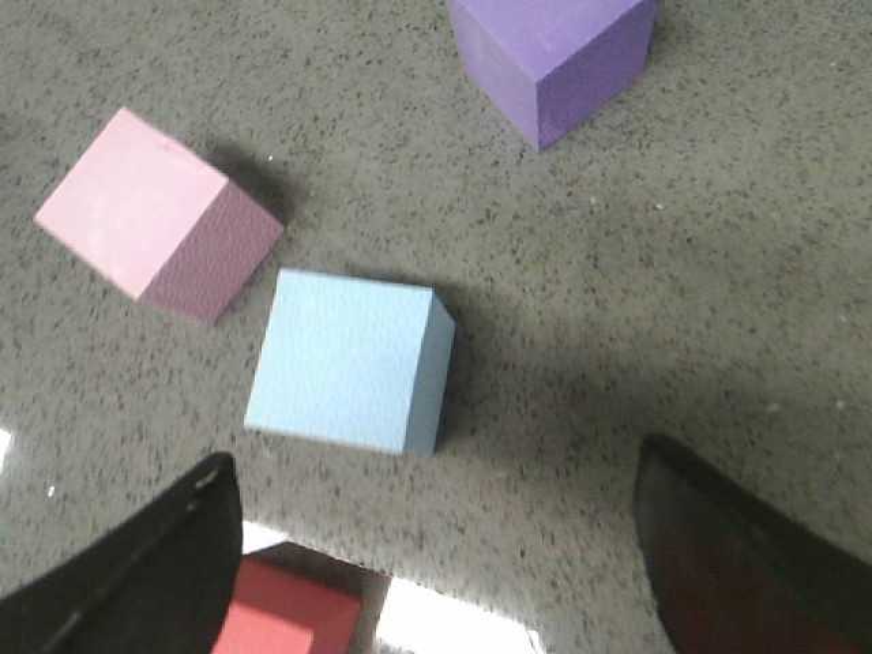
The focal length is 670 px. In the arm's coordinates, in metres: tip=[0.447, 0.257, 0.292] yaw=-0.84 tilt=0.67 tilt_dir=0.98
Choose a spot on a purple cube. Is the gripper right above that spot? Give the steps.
Purple cube: at (549, 60)
Going straight down, the gripper lands at: (526, 501)
Offset right in the picture ≈ 0.023 m
Offset up in the picture ≈ 0.159 m
Picture right, in the arm's axes = (cos(yaw), sin(yaw)) = (cos(-0.84), sin(-0.84)) = (0.667, -0.745)
Picture up, in the arm's axes = (-sin(yaw), cos(yaw)) = (0.745, 0.667)
Move = offset right * picture right + offset up * picture up = 0.023 * (0.667, -0.745) + 0.159 * (0.745, 0.667) = (0.134, 0.089) m
New position = tip + move = (0.447, 0.257) + (0.134, 0.089) = (0.581, 0.346) m
Distance to move = sqrt(0.134^2 + 0.089^2) = 0.161 m
Lined up (within 0.02 m)? 0.161 >= 0.02, so no
